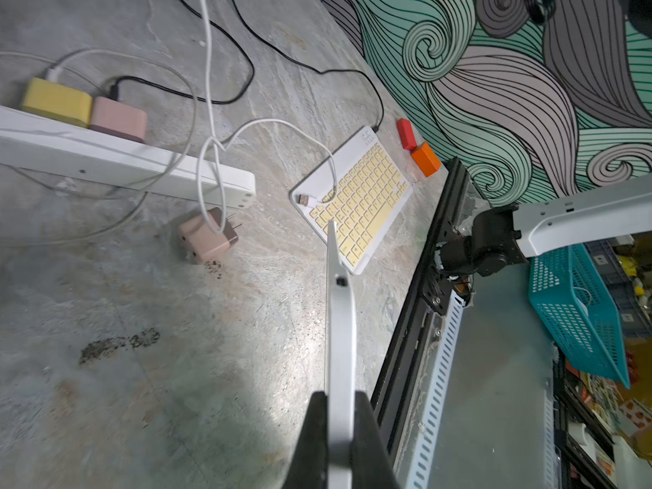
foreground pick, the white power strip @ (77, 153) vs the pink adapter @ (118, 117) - the white power strip
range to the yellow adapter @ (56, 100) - 25 centimetres
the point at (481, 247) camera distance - 43 centimetres
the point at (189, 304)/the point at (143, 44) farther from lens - the point at (143, 44)
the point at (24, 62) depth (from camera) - 27 centimetres
